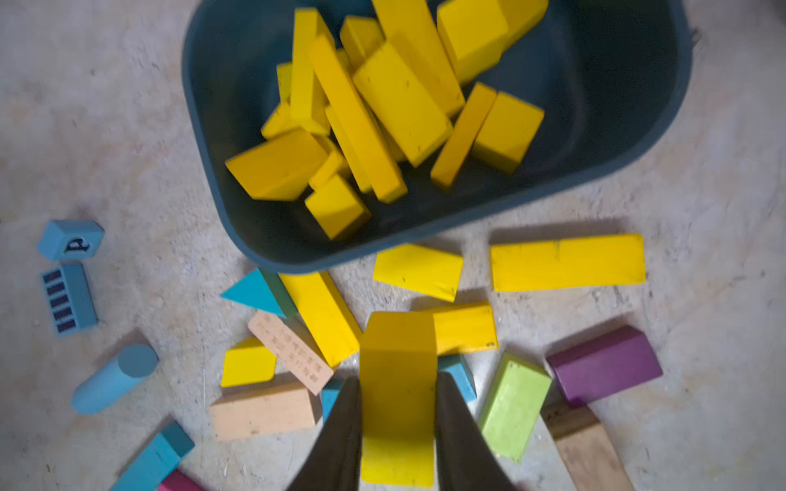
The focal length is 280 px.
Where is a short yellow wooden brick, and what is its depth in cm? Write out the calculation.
Location: (514, 118)
Edge pixels: (484, 121), (529, 144)
Size in pixels = sqrt((529 - 484)**2 + (144 - 121)**2) = 51 px
Real size ~ 2.9 cm
Depth = focal length * real size / size in pixels = 280 * 2.9 / 51 = 15.9 cm
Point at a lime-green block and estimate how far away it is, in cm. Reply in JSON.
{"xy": [522, 382], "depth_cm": 18.4}
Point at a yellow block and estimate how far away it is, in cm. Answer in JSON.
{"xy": [593, 261], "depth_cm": 17.5}
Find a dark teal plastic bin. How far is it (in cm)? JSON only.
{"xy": [601, 64], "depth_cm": 16.4}
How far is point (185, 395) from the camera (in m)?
0.25
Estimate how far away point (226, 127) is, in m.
0.18
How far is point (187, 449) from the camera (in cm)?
23.9
